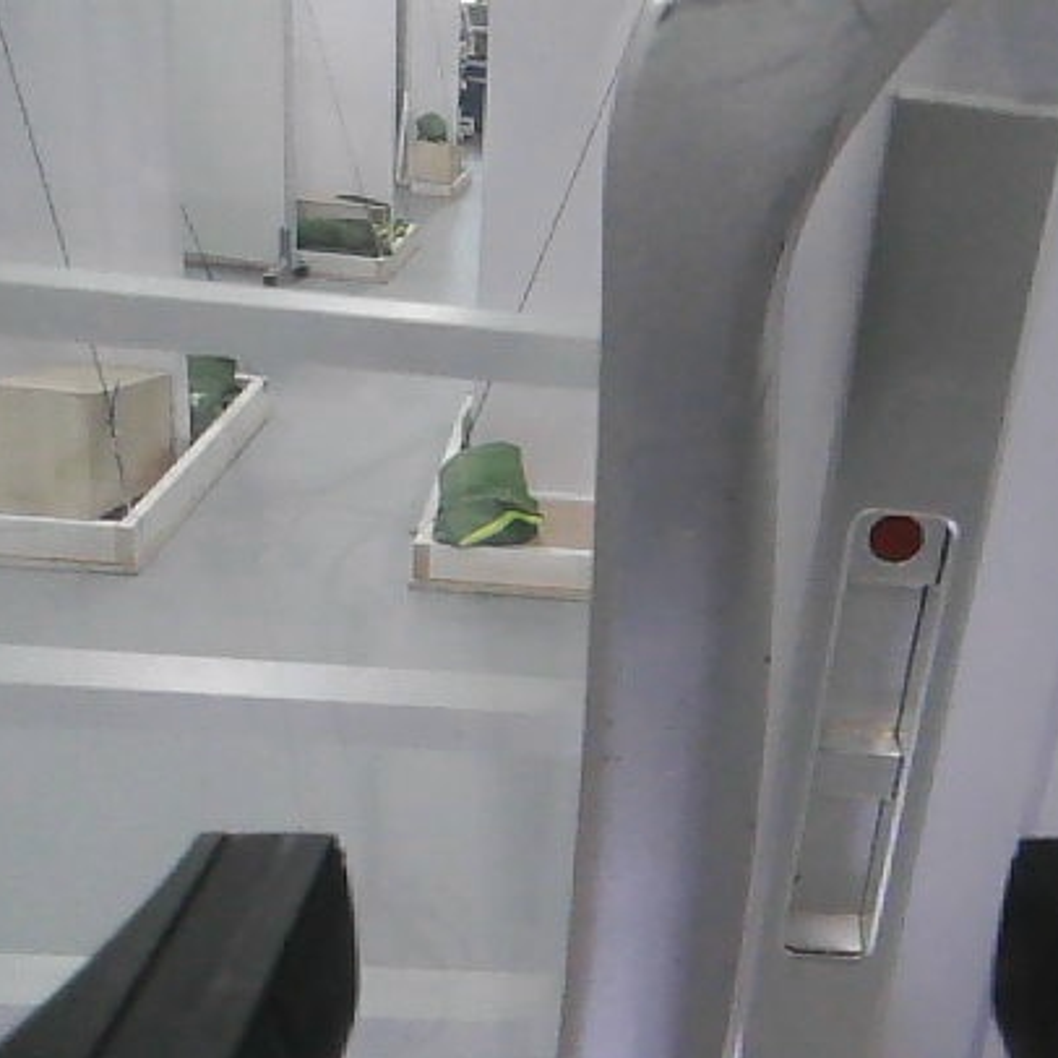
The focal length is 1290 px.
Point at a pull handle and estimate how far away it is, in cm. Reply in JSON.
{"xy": [897, 553], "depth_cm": 20.8}
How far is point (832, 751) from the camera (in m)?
0.218
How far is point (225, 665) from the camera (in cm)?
26.8
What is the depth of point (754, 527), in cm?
16.3
